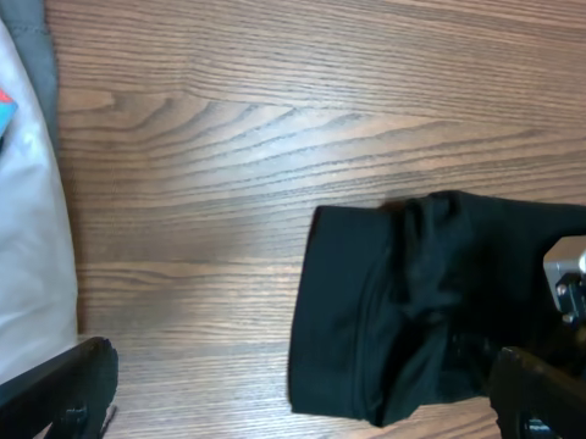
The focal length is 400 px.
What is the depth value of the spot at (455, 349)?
The spot at (455, 349) sits 13.1 inches from the camera.

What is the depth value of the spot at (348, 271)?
The spot at (348, 271) sits 13.0 inches from the camera.

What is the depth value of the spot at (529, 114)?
The spot at (529, 114) sits 14.2 inches from the camera.

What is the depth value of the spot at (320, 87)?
The spot at (320, 87) sits 12.4 inches from the camera.

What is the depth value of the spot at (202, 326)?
The spot at (202, 326) sits 12.5 inches from the camera.

